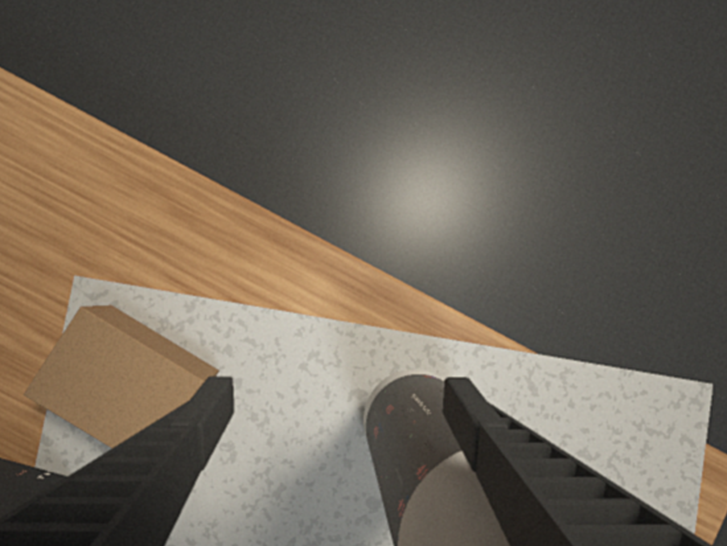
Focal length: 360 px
Question: how far away is point (x=428, y=89) from the camera in this shot
Answer in centimeters. Leave out the unit.
Answer: 90.7

Question: Tell which is farther away: point (x=718, y=356) or the box at (x=115, y=374).
Answer: point (x=718, y=356)

Question: Assess if point (x=352, y=151) is at a larger distance from the camera than the bottle at (x=434, y=496). (yes/no)
Answer: Yes

